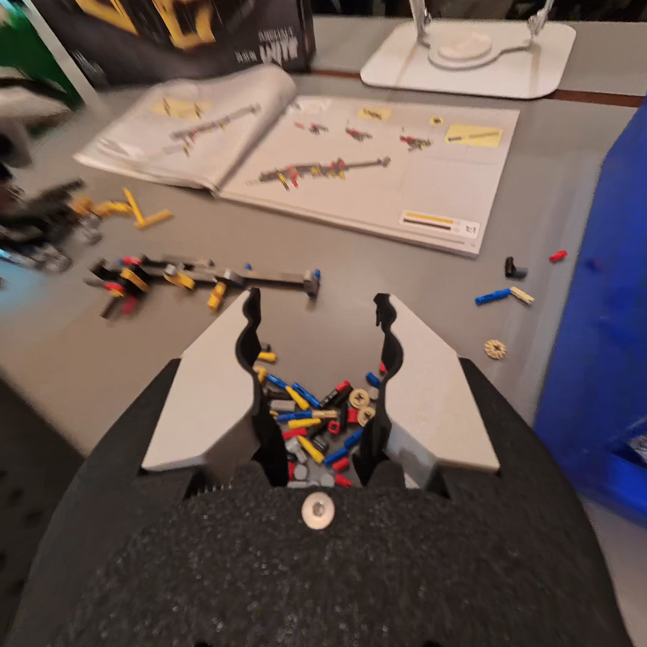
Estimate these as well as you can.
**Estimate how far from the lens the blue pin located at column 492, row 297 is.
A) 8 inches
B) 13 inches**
A)

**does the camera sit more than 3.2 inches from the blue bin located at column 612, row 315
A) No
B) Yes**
B)

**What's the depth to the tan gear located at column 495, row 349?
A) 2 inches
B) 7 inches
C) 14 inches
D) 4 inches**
B)

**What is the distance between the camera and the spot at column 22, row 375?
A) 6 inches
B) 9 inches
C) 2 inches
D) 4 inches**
B)

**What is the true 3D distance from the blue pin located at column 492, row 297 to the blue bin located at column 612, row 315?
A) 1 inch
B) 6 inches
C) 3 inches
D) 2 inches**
C)

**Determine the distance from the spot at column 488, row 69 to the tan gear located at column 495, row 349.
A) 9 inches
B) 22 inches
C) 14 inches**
C)

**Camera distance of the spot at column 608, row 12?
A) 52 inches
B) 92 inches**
A)

